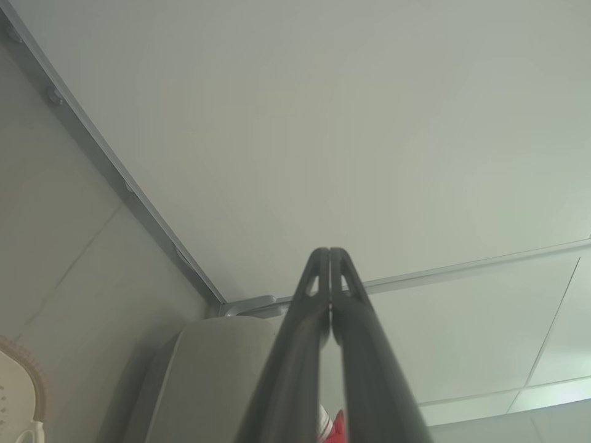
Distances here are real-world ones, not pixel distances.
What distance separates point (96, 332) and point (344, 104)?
2.117 ft

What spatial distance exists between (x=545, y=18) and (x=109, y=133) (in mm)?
821

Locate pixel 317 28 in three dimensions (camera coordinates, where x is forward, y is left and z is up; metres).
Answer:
(0.478, -0.034, 0.314)

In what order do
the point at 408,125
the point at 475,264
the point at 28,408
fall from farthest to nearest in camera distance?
1. the point at 475,264
2. the point at 408,125
3. the point at 28,408

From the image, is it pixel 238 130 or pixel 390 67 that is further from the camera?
pixel 238 130

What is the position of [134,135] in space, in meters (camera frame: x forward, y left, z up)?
(0.656, 0.331, 0.179)

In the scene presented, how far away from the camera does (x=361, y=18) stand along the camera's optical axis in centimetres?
45.9

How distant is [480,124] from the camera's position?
548 mm

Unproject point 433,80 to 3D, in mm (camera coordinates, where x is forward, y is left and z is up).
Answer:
(509, -246, 253)

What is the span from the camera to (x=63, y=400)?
20.97 inches

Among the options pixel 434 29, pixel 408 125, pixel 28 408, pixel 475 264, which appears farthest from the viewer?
pixel 475 264

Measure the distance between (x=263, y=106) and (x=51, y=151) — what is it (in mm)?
400

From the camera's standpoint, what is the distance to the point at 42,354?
518 millimetres

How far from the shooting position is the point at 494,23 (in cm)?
42.7

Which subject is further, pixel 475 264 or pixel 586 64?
pixel 475 264

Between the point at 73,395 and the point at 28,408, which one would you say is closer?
the point at 28,408

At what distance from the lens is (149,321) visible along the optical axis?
0.76m

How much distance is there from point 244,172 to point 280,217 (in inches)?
6.09

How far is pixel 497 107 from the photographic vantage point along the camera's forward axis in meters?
0.52

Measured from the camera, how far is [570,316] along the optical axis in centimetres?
87.7

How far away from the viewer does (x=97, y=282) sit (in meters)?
0.64

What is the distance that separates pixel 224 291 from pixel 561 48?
103.9 cm

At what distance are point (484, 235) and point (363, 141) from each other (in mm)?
440
